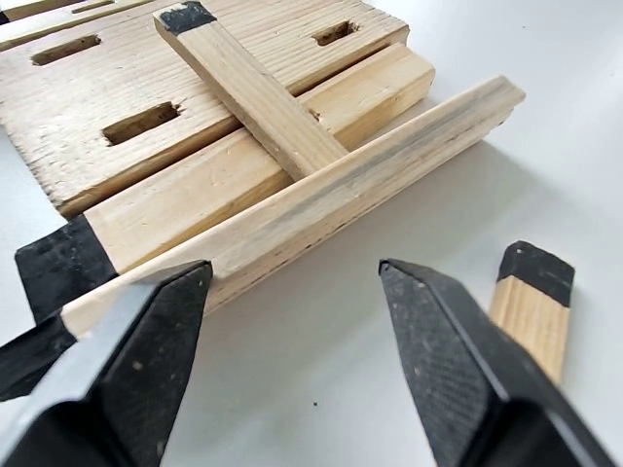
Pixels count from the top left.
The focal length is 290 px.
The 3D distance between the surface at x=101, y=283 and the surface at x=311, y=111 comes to 121 mm.
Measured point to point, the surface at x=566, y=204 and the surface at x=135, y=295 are 196 mm apart.
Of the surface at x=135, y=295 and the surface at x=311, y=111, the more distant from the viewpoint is the surface at x=311, y=111.
